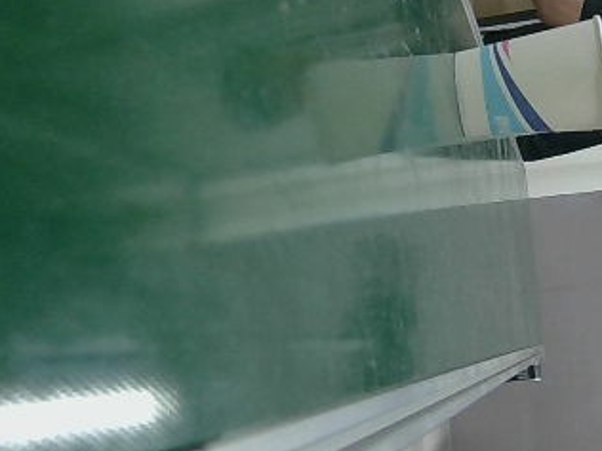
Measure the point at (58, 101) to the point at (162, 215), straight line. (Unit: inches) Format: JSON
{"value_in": 1.1}
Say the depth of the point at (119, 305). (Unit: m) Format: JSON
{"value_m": 0.114}
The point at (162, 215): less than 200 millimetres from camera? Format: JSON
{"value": true}
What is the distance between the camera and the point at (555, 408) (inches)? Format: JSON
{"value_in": 62.5}
